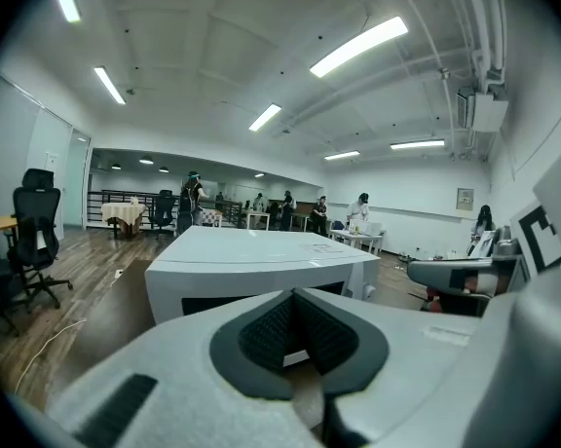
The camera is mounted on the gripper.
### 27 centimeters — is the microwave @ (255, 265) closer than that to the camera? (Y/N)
Y

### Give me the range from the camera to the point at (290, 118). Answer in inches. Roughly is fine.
That's 140 inches.

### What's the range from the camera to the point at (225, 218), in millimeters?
It's 5478 millimeters away.

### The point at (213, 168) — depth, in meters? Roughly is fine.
Estimated at 4.96 meters.

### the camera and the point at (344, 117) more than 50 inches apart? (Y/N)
Y

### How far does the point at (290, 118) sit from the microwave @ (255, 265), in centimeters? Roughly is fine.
Looks like 453 centimeters.

